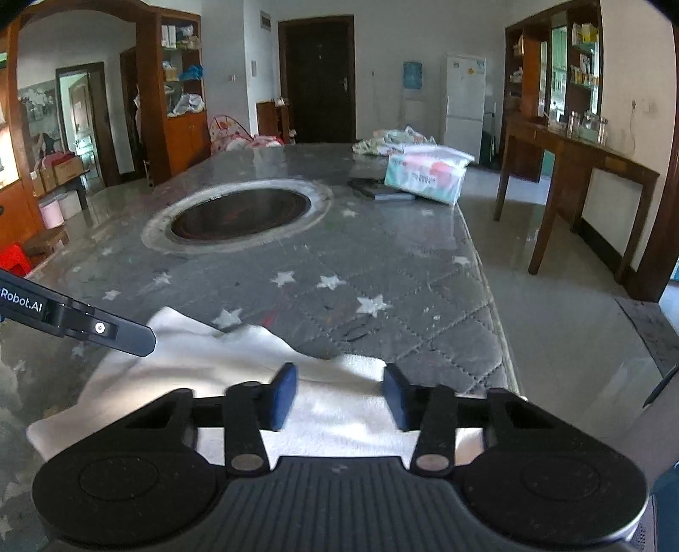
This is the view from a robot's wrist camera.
Can you tell me whether point (240, 315) or point (89, 267) is closer to the camera? Point (240, 315)
Point (89, 267) and point (542, 188): distance? ~395.2 centimetres
Please report the distance between the lens and point (542, 188). ~295.6 centimetres
how much further is point (251, 50) than point (382, 339) from the cam ~263.1 centimetres
